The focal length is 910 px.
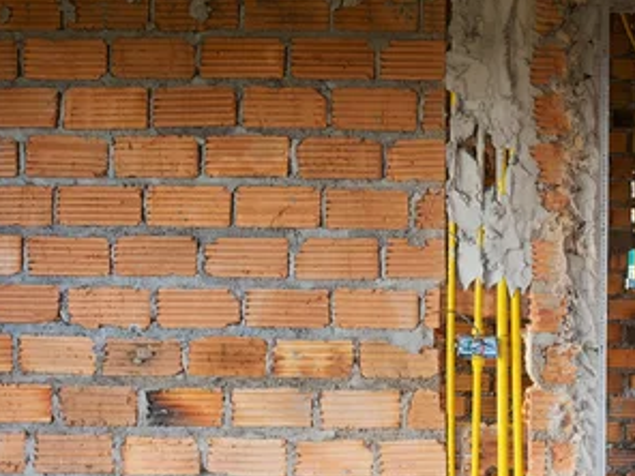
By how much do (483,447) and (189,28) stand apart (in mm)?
1166

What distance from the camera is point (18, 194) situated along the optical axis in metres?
2.12

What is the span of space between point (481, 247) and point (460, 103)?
33cm

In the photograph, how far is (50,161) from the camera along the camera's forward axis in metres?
2.11

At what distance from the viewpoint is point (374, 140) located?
204cm

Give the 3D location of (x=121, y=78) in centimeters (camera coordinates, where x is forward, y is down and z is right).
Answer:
(209, -36, -44)

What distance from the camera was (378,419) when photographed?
2044 mm

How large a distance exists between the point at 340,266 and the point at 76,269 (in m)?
0.60

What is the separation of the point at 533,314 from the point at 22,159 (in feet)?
3.96

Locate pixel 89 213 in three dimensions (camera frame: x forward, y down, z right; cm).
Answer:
(211, -6, -51)

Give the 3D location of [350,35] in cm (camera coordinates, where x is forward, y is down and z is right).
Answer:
(203, -45, 8)

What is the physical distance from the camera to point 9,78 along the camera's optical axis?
2120 mm

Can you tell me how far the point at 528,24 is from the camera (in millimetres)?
1990

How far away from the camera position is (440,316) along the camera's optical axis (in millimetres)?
2023

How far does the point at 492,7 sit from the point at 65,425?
1.35 meters

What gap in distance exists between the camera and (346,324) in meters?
2.05

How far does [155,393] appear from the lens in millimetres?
2103

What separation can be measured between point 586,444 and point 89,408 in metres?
1.13
